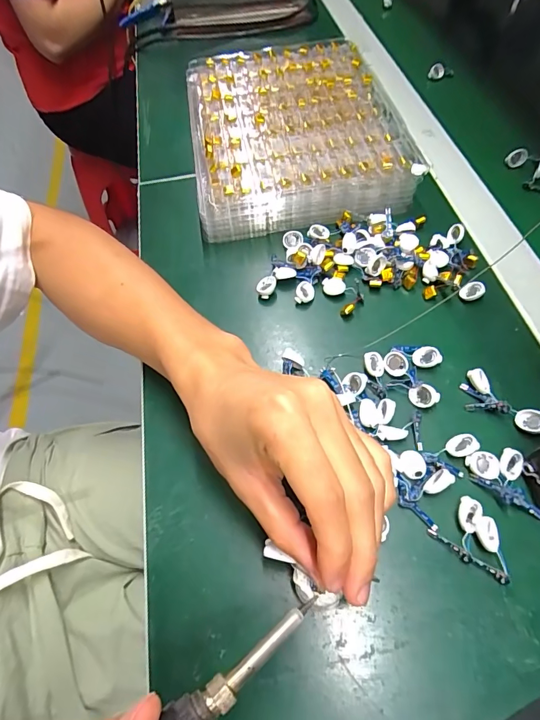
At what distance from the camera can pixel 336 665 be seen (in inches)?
8.50

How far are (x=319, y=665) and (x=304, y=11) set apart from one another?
0.787 meters

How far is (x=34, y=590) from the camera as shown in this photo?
374 mm

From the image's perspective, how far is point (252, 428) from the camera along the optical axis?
18.9 cm

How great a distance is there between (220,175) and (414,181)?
0.569ft

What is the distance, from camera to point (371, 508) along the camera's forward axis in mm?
187

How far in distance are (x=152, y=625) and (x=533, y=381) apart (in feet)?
0.968

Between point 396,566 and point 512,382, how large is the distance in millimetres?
159

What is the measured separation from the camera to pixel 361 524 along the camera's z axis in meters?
0.184

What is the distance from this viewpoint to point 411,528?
24.8 cm

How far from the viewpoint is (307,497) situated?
177 mm

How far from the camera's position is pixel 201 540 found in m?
0.254

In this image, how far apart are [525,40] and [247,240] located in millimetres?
850

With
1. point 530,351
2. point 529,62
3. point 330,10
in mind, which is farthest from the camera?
point 529,62

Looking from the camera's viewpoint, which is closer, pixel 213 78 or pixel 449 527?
pixel 449 527

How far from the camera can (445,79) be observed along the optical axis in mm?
539

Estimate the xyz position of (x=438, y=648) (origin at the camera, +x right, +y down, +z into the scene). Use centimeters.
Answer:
(8.8, 15.0, 21.7)

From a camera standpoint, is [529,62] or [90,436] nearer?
[90,436]

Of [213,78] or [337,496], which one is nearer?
[337,496]

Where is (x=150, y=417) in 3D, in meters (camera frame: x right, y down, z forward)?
(-0.085, 0.041, 0.295)

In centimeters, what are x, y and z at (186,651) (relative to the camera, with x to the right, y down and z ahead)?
(-4.4, 15.5, 22.1)

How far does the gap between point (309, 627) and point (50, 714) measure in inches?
11.00

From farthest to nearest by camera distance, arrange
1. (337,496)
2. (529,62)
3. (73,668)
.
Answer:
(529,62)
(73,668)
(337,496)
